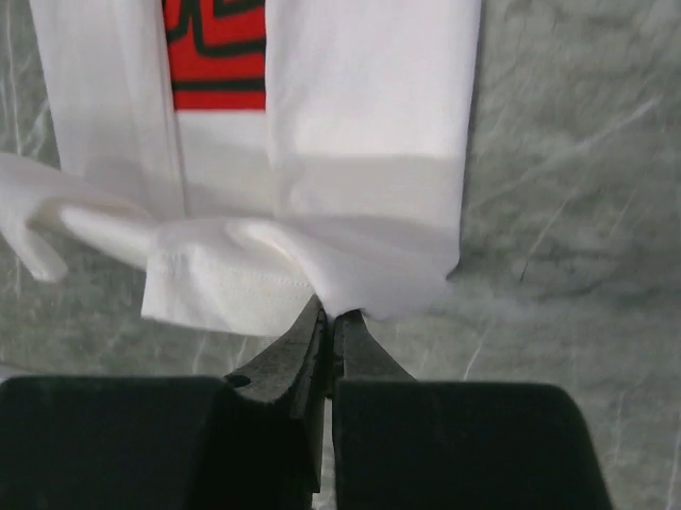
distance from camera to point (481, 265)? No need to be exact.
20 cm.
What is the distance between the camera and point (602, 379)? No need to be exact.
19 cm.
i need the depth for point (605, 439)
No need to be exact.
20 cm.
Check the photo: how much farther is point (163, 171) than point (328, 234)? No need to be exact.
4 cm.
